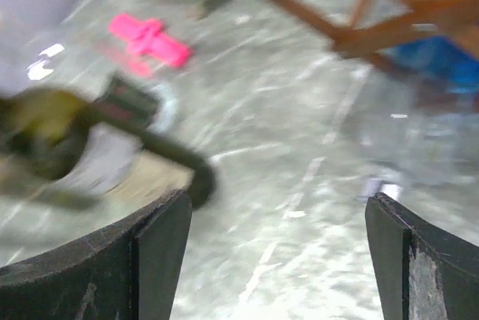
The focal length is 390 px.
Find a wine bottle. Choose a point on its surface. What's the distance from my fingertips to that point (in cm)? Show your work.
Where the fingertips would meet: pixel (278, 200), depth ≈ 14.9 cm
Wine bottle: pixel (71, 143), depth ≈ 28.7 cm
Forward = object depth - fingertip depth = 28.7 - 14.9 = 13.8 cm
Right of the fingertips ≈ -15.7 cm
Down from the fingertips ≈ -2.4 cm
Total distance = √(forward² + right² + down²) = √(13.8² + (-15.7)² + (-2.4)²) = 21.0 cm
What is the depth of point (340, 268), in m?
0.37
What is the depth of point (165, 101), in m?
0.47
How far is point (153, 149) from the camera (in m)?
0.35
